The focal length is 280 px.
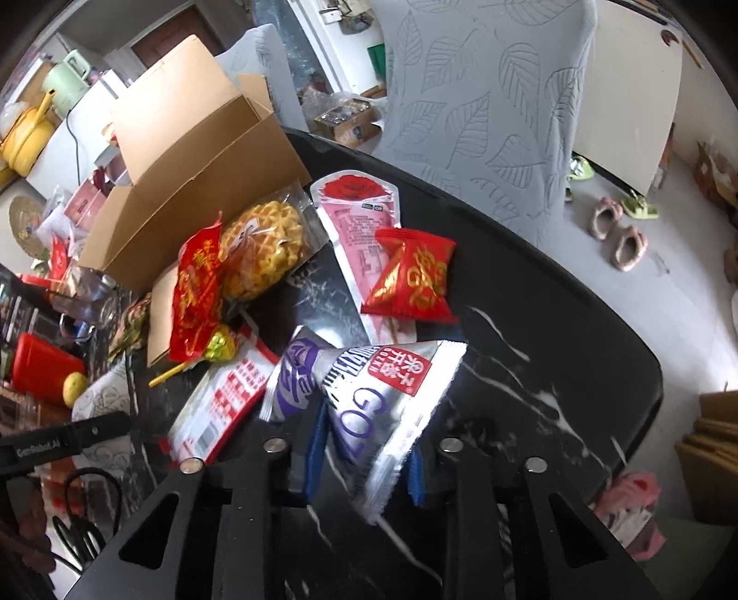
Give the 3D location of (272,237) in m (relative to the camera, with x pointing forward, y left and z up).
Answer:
(0.201, 0.068, 0.059)

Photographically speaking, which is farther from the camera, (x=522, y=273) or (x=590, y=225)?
(x=590, y=225)

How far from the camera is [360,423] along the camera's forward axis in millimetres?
91

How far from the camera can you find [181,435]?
6.91 inches

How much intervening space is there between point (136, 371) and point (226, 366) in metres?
0.17

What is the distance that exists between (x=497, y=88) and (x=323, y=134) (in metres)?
1.50

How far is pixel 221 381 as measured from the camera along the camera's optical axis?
184 mm

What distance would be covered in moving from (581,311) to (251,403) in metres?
0.22

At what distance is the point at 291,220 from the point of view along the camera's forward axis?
0.21 m

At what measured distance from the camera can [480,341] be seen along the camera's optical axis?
0.15 m

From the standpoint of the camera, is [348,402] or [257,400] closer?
[348,402]

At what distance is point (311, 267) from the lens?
21.1 cm

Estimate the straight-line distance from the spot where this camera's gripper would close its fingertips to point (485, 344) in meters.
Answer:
0.07

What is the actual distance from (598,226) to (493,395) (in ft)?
3.88

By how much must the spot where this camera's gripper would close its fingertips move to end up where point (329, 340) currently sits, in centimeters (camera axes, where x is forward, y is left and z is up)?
(5.2, 2.3, 2.0)

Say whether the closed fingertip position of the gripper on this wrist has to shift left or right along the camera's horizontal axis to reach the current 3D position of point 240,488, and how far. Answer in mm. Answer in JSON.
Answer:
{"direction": "left", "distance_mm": 33}

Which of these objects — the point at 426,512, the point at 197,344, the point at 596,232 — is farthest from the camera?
the point at 596,232

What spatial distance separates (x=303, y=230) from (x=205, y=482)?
180 mm

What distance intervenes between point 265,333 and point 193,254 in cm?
7.7

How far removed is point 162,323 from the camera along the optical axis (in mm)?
193

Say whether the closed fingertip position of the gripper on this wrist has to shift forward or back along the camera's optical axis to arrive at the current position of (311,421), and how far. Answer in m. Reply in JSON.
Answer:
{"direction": "back", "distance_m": 0.039}

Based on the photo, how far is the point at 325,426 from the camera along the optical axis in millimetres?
96

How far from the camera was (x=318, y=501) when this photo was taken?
0.14 m

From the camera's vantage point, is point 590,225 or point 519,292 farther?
point 590,225

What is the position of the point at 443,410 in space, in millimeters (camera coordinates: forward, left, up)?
(141, -42, -50)

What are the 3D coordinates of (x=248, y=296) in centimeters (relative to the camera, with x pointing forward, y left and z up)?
(20.6, 8.8, 1.4)

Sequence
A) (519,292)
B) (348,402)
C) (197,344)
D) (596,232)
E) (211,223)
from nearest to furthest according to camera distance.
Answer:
(348,402) → (519,292) → (197,344) → (211,223) → (596,232)
